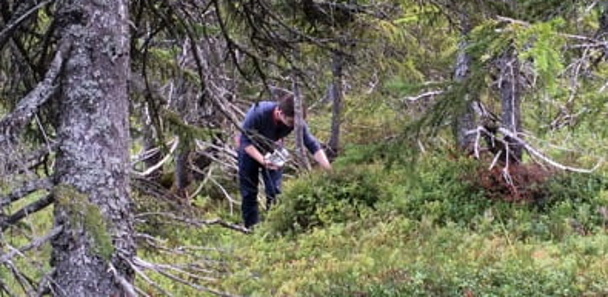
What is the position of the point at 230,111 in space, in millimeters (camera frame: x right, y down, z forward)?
(-662, -341, 7032)

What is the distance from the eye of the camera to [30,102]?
17.7ft

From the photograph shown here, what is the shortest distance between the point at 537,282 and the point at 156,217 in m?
3.98

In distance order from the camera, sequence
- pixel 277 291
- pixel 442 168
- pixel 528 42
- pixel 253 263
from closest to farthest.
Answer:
pixel 528 42, pixel 277 291, pixel 253 263, pixel 442 168

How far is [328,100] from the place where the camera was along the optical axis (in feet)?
69.8

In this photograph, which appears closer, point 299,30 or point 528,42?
point 528,42

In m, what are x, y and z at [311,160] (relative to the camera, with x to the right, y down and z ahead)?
(0.16, 0.23, 14.03)

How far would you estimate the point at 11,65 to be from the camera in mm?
7142

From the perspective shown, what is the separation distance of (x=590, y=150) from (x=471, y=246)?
5095 mm

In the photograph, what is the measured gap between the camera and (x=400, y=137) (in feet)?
16.7

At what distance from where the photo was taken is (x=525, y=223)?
10.1m

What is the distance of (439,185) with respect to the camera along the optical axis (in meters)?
11.7

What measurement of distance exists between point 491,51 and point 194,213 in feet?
15.5

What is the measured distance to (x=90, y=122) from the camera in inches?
222

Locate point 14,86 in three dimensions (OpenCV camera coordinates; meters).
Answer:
(-2.46, -0.53, 6.83)

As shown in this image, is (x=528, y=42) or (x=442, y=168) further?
(x=442, y=168)

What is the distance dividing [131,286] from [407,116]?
6.26 m

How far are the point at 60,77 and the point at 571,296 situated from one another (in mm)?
5254

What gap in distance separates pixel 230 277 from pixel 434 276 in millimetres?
2766

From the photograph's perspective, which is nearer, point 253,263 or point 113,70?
point 113,70

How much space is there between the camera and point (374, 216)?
11273 millimetres

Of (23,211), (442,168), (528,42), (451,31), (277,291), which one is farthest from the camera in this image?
(442,168)

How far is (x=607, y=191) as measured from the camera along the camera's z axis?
10.8 meters
